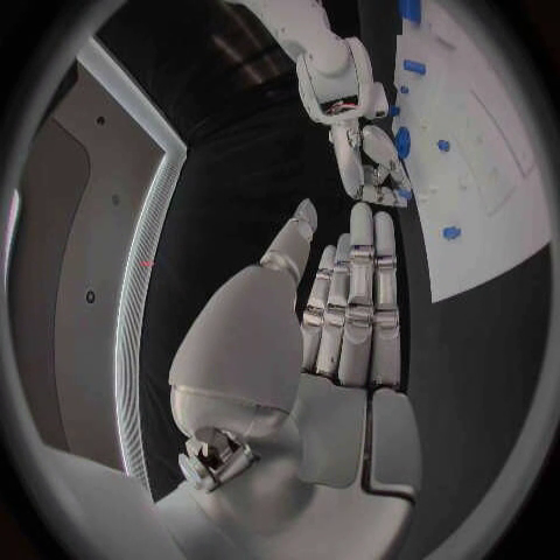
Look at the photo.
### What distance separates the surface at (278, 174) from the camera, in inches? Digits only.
33.3

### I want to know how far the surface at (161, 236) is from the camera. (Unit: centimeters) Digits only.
117.8

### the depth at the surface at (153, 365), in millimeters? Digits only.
899

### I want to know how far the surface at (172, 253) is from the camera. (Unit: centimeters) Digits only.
105.1

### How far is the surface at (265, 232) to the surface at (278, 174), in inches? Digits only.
12.1

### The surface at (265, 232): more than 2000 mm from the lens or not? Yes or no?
No.

